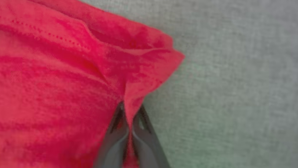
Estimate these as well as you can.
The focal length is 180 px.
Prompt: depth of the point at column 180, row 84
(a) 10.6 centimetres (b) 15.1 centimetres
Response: (a)

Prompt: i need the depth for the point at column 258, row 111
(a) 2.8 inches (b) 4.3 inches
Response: (b)

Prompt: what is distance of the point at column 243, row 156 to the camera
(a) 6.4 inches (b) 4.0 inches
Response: (b)

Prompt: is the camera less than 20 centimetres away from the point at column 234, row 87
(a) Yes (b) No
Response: (a)

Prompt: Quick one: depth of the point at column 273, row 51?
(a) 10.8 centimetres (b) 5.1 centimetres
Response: (a)

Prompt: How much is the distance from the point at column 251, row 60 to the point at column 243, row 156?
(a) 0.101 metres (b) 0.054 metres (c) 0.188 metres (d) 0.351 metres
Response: (b)

